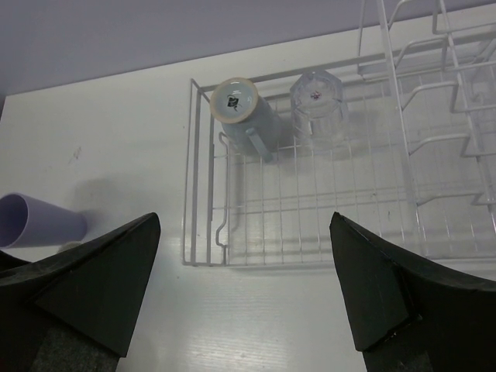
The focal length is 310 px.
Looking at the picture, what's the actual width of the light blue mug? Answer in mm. ~70 mm
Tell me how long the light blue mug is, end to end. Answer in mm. ~118 mm
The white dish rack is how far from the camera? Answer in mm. ~443 mm
